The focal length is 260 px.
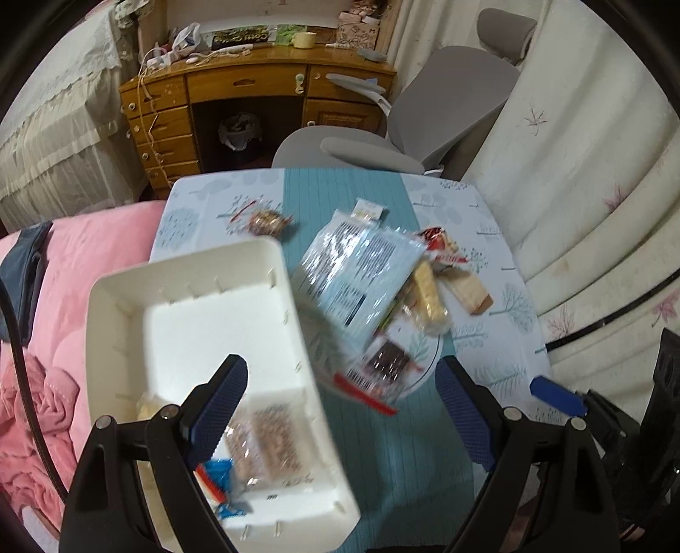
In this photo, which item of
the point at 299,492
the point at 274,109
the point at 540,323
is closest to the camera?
the point at 299,492

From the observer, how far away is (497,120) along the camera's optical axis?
39.4 cm

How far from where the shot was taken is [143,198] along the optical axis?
1.118 meters

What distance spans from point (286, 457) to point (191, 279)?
22.4cm

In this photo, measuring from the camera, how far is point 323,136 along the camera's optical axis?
84.3 centimetres

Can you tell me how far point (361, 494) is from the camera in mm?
234

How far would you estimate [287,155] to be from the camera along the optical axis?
77.3 centimetres

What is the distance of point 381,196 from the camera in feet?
1.474

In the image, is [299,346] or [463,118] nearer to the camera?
[299,346]

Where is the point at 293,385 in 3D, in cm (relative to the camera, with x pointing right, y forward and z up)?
(-5.1, 28.2, -11.1)

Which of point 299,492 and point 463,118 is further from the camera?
point 463,118

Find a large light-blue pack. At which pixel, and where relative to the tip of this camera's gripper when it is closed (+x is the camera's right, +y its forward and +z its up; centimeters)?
(357, 272), offset (2.2, 17.4, 5.3)

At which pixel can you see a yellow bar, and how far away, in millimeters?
(429,298), 302 millimeters

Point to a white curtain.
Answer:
(574, 170)

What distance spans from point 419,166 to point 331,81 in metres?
0.587

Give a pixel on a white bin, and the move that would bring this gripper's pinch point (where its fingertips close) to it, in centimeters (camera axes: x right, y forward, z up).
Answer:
(128, 306), offset (-28.1, 13.5, 1.0)

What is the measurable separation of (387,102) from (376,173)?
59.8 centimetres

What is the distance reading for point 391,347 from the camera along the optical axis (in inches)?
12.06

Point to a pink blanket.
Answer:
[55,340]

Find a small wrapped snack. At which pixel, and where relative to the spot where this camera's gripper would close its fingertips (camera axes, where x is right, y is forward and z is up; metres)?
(266, 221), offset (-0.100, 0.215, 0.127)

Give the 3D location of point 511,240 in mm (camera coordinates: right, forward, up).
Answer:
(370, 464, 102)

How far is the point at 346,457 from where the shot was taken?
0.835 ft

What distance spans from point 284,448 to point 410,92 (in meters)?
0.998
